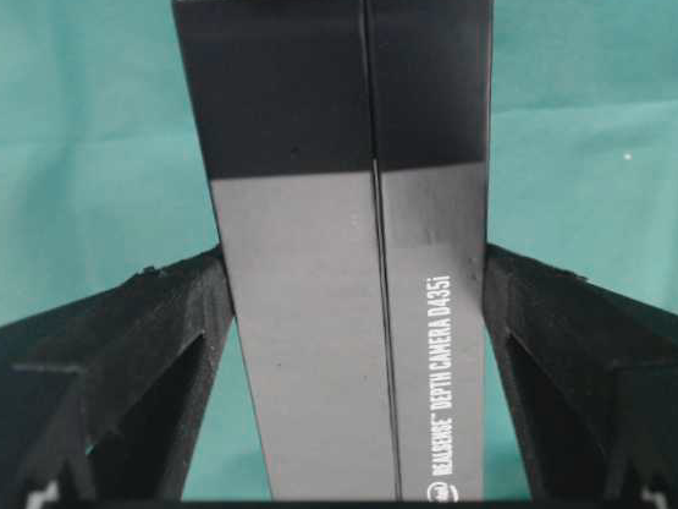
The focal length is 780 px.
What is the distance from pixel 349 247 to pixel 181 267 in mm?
32

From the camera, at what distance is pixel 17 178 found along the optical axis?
31.0 cm

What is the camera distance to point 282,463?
18.2cm

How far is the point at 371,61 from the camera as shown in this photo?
12.8 cm

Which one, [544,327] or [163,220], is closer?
[544,327]

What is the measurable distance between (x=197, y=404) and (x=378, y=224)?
4.7 cm

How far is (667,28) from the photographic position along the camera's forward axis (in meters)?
0.304

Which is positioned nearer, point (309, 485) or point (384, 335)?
point (384, 335)

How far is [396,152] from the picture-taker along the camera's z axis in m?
0.138

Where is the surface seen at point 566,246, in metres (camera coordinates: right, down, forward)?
(0.102, -0.004, 0.348)

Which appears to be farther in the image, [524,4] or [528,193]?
[528,193]

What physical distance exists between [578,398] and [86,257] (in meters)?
0.265

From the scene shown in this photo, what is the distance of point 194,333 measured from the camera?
140mm

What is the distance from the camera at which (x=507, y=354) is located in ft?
0.466

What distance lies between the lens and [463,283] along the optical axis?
0.155 meters

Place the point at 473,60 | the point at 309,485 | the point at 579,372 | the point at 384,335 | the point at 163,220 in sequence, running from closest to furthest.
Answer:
1. the point at 579,372
2. the point at 473,60
3. the point at 384,335
4. the point at 309,485
5. the point at 163,220

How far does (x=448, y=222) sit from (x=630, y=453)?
0.066 m

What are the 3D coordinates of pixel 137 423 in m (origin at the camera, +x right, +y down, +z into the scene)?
(-0.034, 0.029, 0.132)

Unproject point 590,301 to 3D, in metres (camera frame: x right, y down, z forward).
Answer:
(0.038, 0.007, 0.119)

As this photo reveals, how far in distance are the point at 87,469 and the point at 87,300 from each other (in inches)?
1.28

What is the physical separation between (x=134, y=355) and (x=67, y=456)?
2.1 cm

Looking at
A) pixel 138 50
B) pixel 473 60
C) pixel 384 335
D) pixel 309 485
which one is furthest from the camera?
pixel 138 50

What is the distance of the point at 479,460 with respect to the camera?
18.2 centimetres
